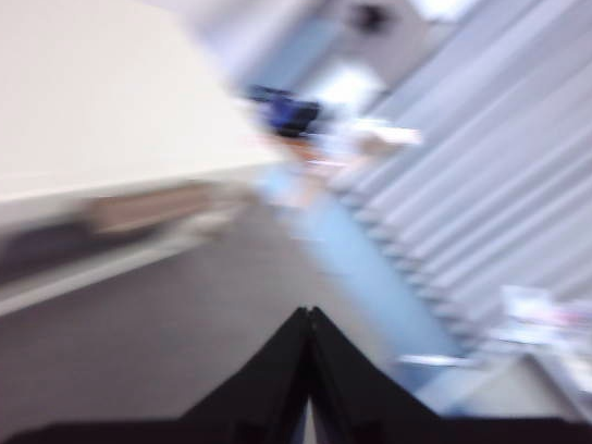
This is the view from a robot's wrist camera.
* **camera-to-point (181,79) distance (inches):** 19.5
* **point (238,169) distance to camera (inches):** 19.0
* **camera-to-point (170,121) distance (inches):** 17.1
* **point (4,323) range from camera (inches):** 17.0
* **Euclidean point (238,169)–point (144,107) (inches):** 4.2
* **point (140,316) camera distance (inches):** 21.1
